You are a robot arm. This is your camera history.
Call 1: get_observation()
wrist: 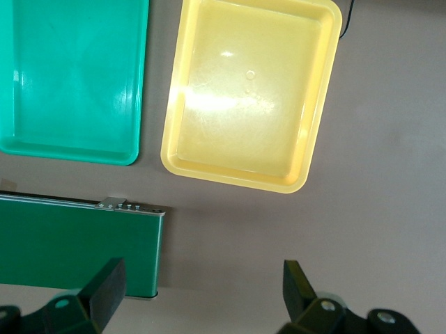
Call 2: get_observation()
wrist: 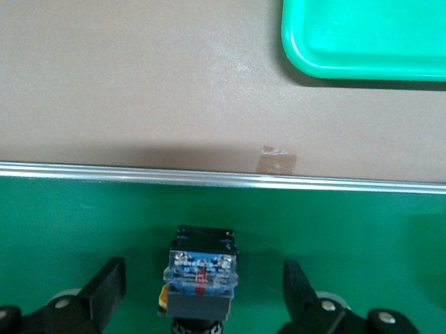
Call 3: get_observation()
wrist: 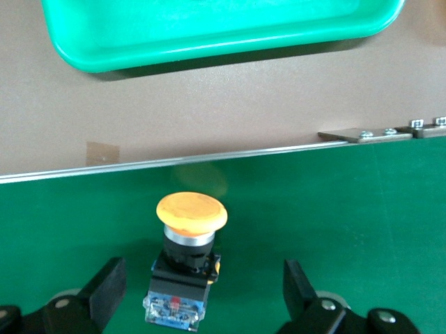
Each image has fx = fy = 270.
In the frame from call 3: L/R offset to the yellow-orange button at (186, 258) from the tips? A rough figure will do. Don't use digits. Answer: left by one centimetre
